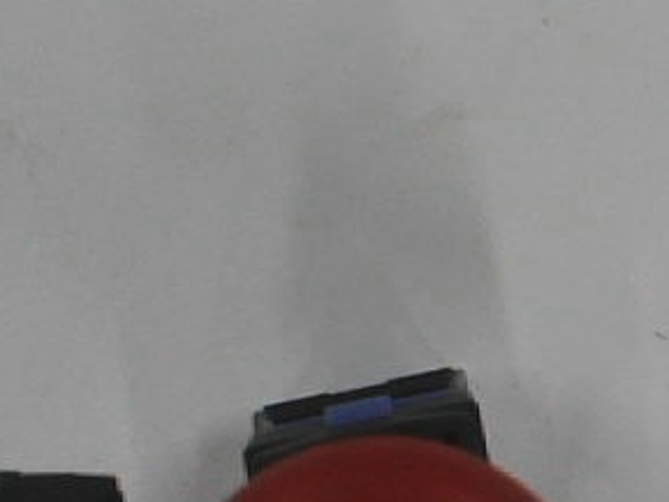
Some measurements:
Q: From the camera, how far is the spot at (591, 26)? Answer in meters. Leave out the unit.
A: 0.172
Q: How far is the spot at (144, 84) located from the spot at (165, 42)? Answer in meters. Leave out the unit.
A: 0.007
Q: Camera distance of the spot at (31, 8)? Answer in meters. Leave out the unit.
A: 0.172
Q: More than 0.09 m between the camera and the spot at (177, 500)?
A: Yes.
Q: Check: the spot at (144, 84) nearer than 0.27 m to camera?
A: Yes.
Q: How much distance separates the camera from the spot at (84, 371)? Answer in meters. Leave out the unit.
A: 0.171
